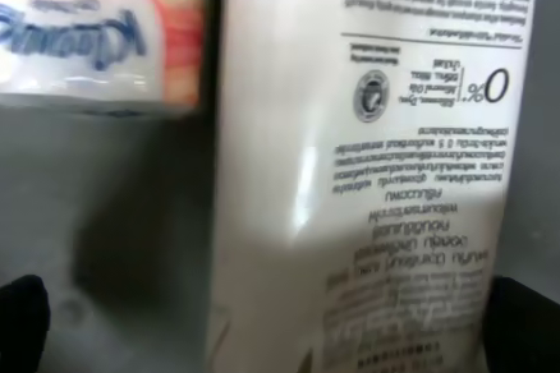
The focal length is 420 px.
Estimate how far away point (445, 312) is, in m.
0.080
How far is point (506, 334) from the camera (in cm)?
8.0
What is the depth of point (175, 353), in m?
0.107
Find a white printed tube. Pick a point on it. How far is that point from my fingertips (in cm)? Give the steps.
Where the fingertips would meet: pixel (254, 300), depth: about 9.5 cm
White printed tube: pixel (380, 7), depth: about 6.7 cm
Ahead = object depth - fingertip depth = 6.7 - 9.5 = -2.8 cm
Right of the fingertips: about 2.1 cm
Down from the fingertips: about -5.7 cm
Distance = sqrt(ahead^2 + right^2 + down^2) = sqrt((-2.8)^2 + 2.1^2 + (-5.7)^2) = 6.7 cm
